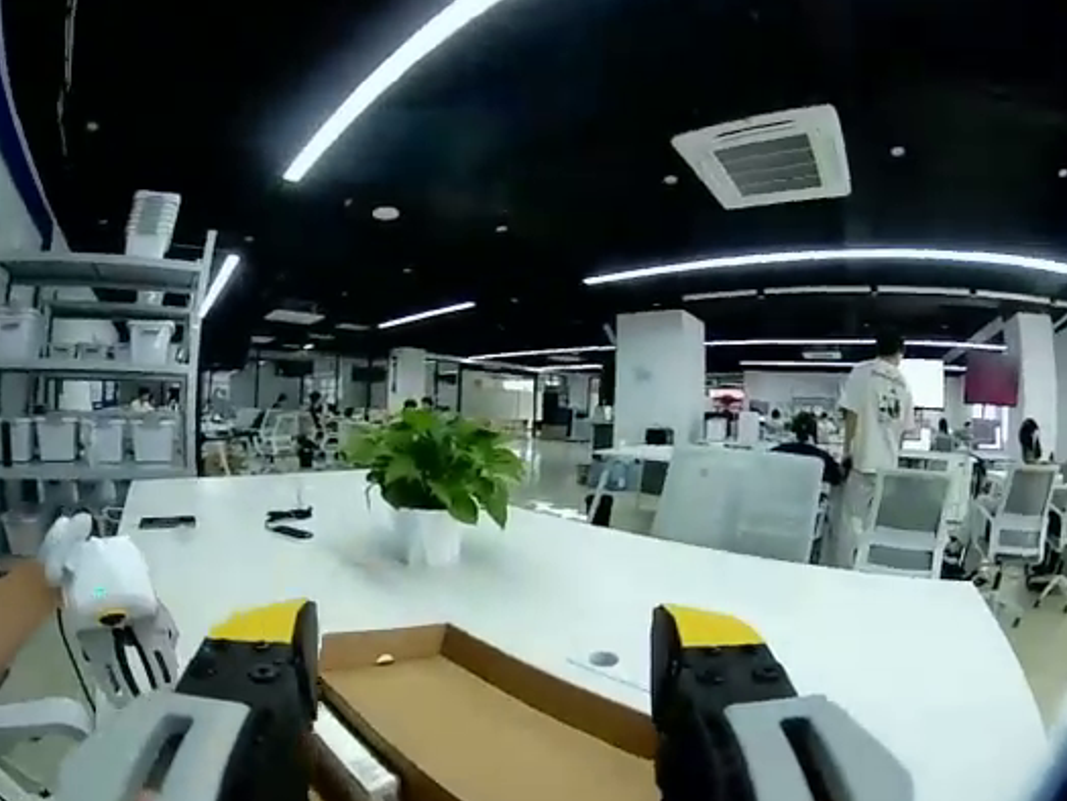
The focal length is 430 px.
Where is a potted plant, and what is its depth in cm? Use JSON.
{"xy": [442, 467], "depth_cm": 80.0}
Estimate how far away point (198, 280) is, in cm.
194.7
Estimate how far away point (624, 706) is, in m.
0.275
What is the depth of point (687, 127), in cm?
163.4
